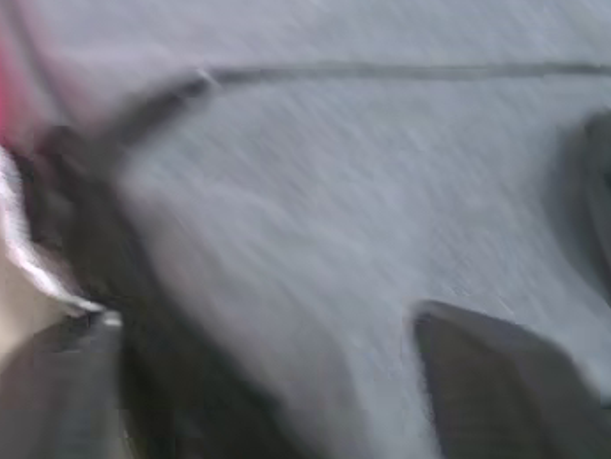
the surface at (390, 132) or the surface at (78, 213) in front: the surface at (78, 213)
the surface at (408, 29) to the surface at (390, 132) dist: 0.04 m
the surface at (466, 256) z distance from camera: 0.15 m
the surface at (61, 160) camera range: 0.12 m
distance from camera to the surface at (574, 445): 0.07 m
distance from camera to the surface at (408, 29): 0.19 m
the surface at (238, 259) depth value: 0.11 m
